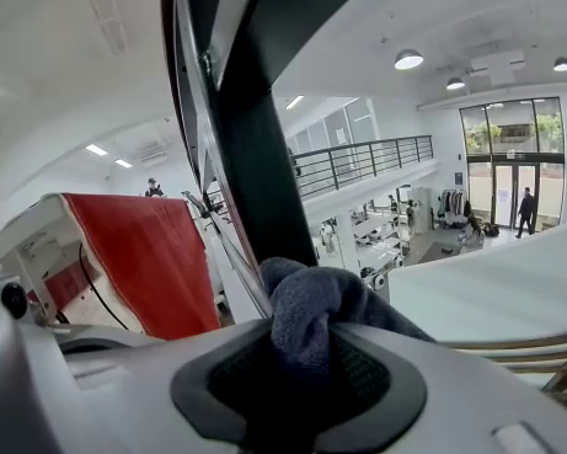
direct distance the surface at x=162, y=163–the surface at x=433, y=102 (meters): 9.6
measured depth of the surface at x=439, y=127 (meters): 4.5
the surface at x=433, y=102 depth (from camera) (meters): 4.1
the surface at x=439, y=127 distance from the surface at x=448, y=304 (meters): 6.3
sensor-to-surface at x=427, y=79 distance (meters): 3.8
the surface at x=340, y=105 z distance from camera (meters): 4.7
